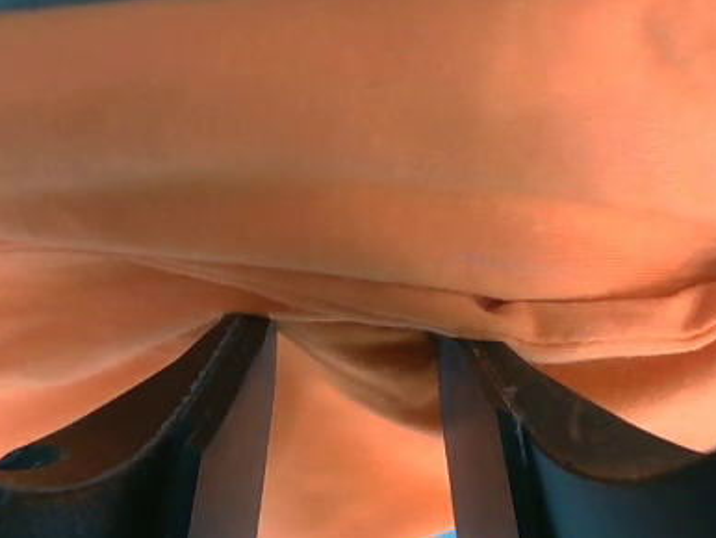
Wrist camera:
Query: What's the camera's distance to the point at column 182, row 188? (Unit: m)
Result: 0.116
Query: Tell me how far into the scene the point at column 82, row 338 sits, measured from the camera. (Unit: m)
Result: 0.141
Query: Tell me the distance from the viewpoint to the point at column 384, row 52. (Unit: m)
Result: 0.102
